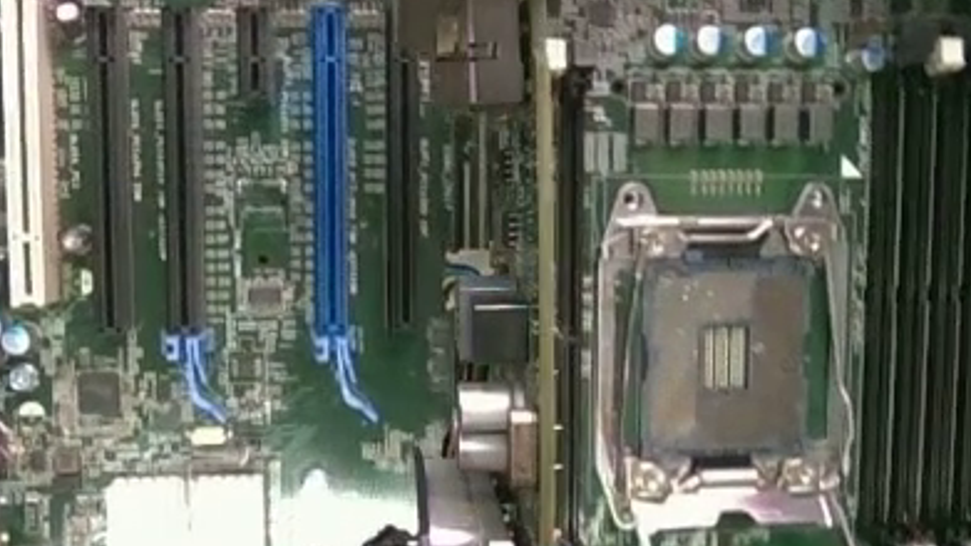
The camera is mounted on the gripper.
- CPU socket in frame: Yes
- the green motherboard at pixel (244, 410) depth value: 11 inches
